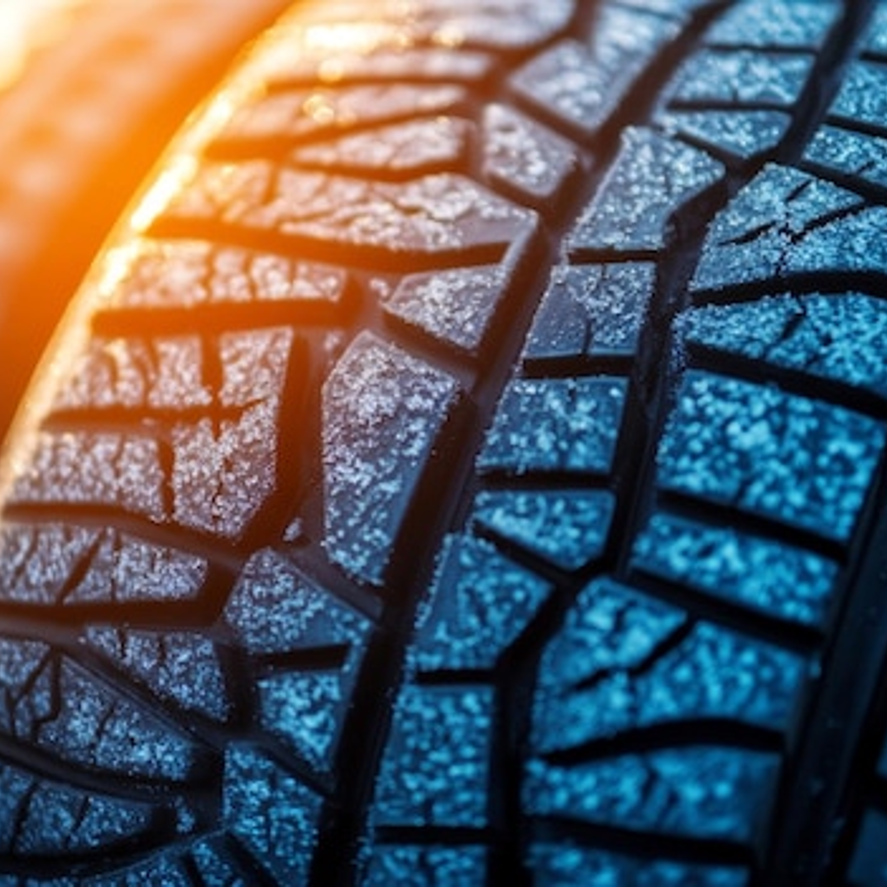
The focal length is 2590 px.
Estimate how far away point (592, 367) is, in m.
0.405
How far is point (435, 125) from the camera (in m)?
0.452
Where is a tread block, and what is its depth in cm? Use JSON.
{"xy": [355, 211], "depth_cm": 43.8}
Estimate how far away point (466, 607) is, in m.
0.394
